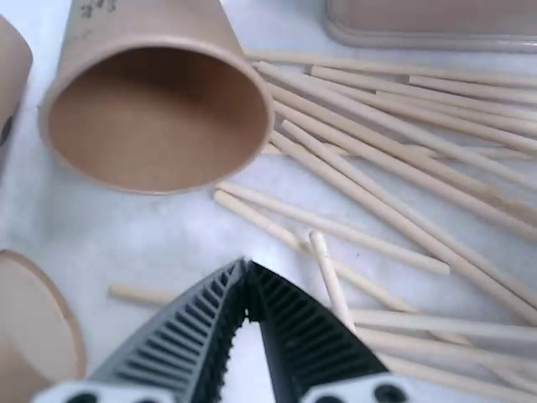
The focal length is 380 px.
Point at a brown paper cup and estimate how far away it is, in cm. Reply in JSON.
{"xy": [157, 107], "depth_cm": 15.4}
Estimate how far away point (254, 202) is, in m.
0.15
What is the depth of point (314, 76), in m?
0.16
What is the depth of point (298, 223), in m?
0.15
